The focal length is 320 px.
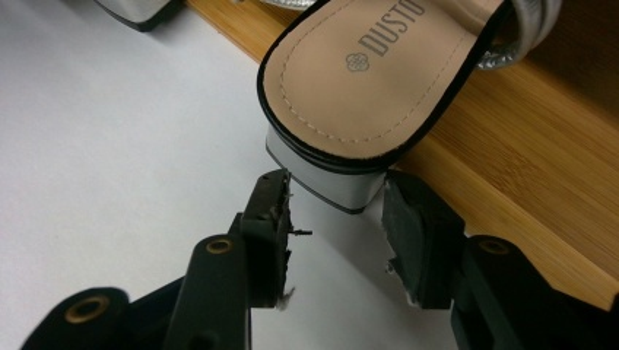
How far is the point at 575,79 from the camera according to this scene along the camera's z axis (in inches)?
5.55

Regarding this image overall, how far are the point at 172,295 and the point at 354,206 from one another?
79mm

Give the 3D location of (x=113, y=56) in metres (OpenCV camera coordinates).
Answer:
(-0.107, -0.066, 0.172)

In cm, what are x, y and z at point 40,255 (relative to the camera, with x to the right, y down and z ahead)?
(-12.9, 3.9, 15.1)

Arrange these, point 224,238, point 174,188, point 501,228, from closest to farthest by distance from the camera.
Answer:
1. point 224,238
2. point 501,228
3. point 174,188

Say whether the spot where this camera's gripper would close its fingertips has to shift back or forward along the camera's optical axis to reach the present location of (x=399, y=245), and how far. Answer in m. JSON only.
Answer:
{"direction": "back", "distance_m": 0.023}

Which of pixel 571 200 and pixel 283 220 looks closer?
pixel 283 220

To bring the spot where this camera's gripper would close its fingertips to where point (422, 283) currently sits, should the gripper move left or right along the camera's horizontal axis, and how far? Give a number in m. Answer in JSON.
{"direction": "right", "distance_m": 0.018}

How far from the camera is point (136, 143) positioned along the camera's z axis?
160 millimetres

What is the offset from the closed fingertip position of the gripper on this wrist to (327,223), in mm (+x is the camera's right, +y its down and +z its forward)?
(0, 13, 31)

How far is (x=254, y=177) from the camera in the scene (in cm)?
15.1

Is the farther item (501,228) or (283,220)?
(501,228)

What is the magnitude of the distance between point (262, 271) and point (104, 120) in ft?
0.46

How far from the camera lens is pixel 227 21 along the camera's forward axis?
6.51 inches

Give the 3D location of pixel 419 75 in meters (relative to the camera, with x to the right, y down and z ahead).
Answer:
(0.031, -0.028, 0.087)

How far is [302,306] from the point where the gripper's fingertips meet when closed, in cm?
5.6

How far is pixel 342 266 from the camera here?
0.14 metres

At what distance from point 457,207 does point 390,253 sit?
0.113 ft

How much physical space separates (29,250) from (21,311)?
28 millimetres

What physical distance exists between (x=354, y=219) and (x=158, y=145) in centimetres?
10.3

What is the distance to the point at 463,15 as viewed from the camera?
0.10 metres

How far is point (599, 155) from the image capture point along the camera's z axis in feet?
0.44

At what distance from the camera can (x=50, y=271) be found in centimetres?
14.9

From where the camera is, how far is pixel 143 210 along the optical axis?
152mm

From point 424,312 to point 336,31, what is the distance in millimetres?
115

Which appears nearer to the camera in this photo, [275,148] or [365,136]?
[365,136]

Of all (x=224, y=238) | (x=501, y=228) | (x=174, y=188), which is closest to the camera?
(x=224, y=238)
